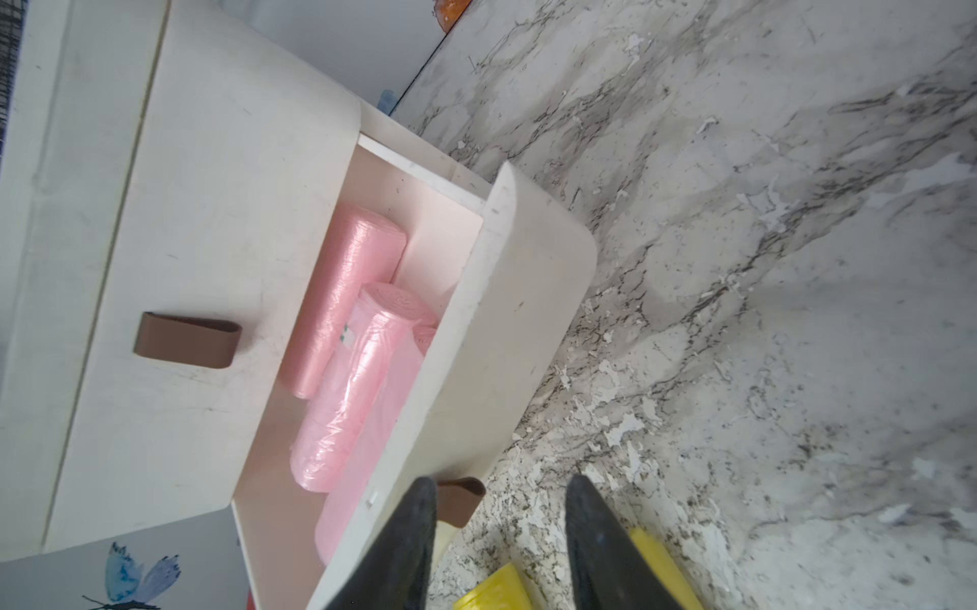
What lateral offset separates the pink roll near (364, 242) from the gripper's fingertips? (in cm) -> Left by 8.3 centimeters.
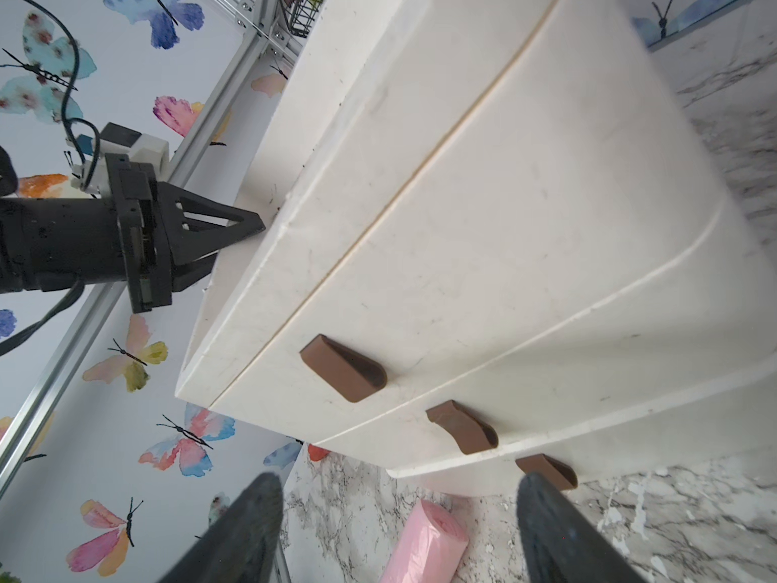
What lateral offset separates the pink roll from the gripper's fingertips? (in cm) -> Right by 2.5 centimeters.
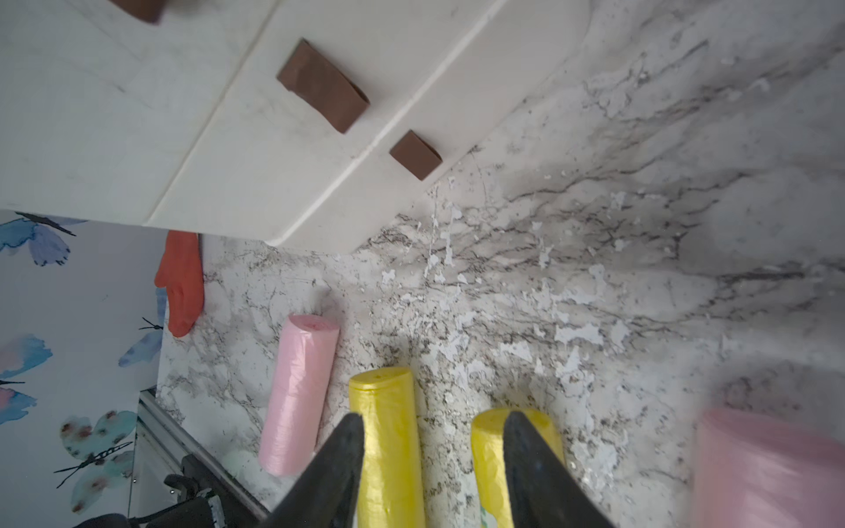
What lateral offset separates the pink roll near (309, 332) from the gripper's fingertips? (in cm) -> Left by 10.2 centimeters.
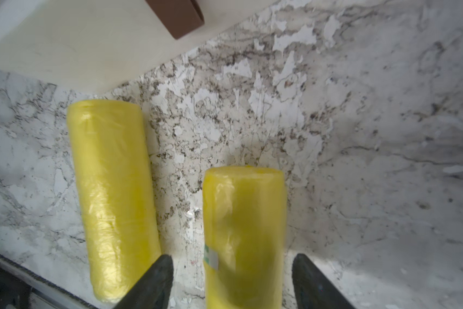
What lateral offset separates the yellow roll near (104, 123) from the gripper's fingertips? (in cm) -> Left by 8.6 centimeters.
